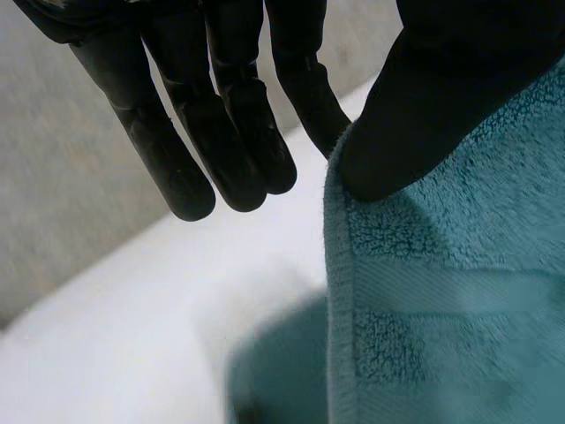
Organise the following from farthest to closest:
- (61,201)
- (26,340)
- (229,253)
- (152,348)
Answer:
1. (61,201)
2. (26,340)
3. (229,253)
4. (152,348)

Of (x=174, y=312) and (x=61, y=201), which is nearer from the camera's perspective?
(x=174, y=312)

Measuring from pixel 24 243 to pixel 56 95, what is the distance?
9.36 inches

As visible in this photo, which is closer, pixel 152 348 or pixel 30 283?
pixel 152 348

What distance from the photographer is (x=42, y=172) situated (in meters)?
0.535

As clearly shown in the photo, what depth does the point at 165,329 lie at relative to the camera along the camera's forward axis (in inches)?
13.48

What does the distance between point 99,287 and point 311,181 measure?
0.346m

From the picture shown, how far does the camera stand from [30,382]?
0.381 metres

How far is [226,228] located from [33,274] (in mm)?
360

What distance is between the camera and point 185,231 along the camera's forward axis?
51.7 cm

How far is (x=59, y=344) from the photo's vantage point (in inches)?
16.54

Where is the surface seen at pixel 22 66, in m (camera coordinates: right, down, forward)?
(-0.375, -0.213, 0.495)

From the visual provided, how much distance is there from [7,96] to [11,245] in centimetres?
22.5

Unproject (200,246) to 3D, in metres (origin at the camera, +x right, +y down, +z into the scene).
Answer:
(-0.107, 0.041, 0.449)

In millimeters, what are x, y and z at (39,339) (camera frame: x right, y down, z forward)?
(-326, 167, 458)

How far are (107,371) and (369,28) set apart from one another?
0.748 m

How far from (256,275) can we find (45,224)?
1.352 ft

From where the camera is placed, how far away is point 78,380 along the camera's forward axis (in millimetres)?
344

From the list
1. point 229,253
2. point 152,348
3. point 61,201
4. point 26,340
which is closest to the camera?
point 152,348

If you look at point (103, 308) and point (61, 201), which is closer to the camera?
point (103, 308)

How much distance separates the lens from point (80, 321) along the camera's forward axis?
0.445 metres

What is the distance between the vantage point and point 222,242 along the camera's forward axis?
43.2 centimetres

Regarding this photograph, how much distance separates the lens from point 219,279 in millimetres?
371
